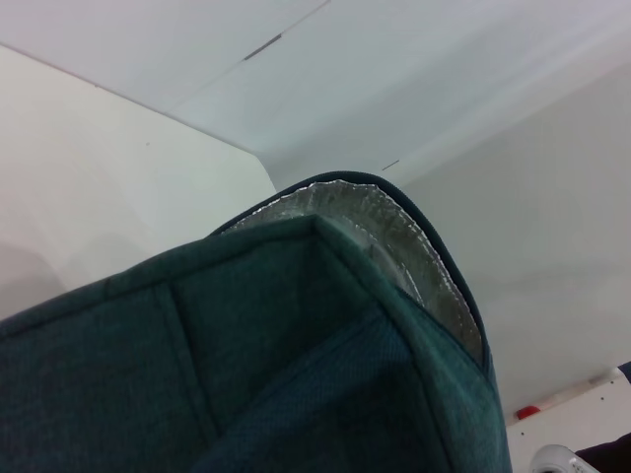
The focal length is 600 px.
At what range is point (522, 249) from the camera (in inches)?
54.41

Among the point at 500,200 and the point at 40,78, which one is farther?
the point at 500,200

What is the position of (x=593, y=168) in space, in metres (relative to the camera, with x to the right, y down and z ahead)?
(0.621, -0.155, 1.331)

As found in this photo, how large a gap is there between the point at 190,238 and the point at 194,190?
7.8 cm

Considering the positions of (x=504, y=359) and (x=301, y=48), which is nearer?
(x=301, y=48)

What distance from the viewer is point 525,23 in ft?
2.679

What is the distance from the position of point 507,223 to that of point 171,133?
3.217ft

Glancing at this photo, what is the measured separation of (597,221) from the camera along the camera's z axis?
4.392ft

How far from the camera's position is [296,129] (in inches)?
31.90

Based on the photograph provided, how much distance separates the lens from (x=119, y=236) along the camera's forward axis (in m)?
0.424

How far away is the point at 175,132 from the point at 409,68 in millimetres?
333

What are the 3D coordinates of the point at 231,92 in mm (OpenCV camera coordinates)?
(-82, -154, 626)

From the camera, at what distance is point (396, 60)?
740mm

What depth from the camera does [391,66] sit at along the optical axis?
753 millimetres

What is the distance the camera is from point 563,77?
1169 millimetres

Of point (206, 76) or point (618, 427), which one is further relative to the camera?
point (618, 427)

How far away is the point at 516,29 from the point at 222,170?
451 mm
